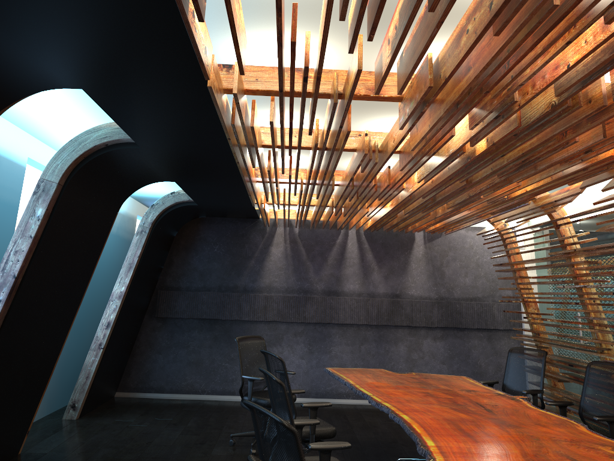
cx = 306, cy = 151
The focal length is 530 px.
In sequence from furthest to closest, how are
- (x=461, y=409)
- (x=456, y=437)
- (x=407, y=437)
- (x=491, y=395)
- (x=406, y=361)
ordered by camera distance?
1. (x=406, y=361)
2. (x=407, y=437)
3. (x=491, y=395)
4. (x=461, y=409)
5. (x=456, y=437)

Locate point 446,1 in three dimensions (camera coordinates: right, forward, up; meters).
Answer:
(0.57, 2.14, 0.61)

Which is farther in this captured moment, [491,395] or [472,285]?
[472,285]

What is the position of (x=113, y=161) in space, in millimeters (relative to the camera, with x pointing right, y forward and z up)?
(-1917, 5213, -101)

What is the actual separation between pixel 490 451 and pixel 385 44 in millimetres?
2739

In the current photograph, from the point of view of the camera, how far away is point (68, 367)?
8015mm

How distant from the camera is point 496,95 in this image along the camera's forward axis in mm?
3032

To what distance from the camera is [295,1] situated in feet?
11.0

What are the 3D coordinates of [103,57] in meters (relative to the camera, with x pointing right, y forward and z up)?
(-1.17, 3.01, 0.54)

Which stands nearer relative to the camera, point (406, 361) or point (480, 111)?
point (480, 111)

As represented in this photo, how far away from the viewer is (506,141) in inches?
154

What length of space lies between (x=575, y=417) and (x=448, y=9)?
7060 millimetres

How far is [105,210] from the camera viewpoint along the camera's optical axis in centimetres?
593

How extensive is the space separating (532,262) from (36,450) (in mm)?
6482

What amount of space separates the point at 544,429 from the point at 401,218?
410cm

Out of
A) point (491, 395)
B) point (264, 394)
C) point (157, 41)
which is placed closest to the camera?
point (157, 41)

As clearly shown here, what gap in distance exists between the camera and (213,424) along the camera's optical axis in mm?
7236

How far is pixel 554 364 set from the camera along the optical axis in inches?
280

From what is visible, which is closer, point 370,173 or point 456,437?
point 456,437

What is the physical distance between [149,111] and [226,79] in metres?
0.74

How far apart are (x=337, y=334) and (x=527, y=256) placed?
375 cm

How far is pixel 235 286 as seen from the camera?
932 cm

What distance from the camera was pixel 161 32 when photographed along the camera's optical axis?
2.70 metres
